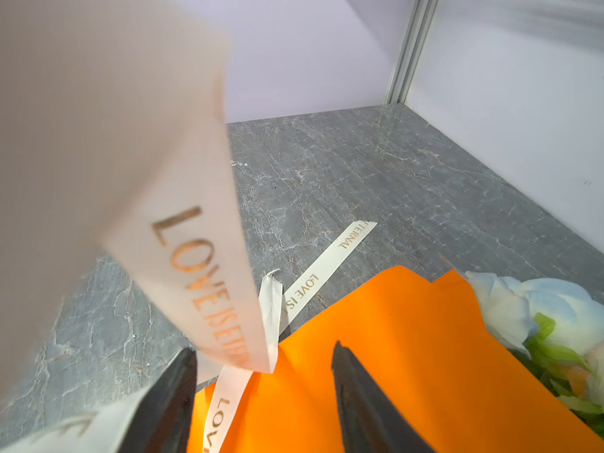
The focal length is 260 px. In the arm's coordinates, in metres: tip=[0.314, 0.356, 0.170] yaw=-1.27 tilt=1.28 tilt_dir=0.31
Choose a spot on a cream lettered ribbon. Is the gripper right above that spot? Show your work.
Cream lettered ribbon: at (281, 309)
Going straight down, the gripper lands at: (267, 430)
Gap right in the image ≈ 0.017 m
Gap up in the image ≈ 0.103 m
Image right, in the arm's axes = (cos(yaw), sin(yaw)) = (cos(-1.27), sin(-1.27)) = (0.296, -0.955)
Image up, in the arm's axes = (-sin(yaw), cos(yaw)) = (0.955, 0.296)
Move = gap right · image right + gap up · image up = 0.017 · (0.296, -0.955) + 0.103 · (0.955, 0.296) = (0.103, 0.014) m
Goal = tip + move = (0.314, 0.356) + (0.103, 0.014) = (0.417, 0.370) m
Length of the move = √(0.103² + 0.014²) = 0.104 m
Lined up (within 0.02 m)? 0.104 ≥ 0.02, so no
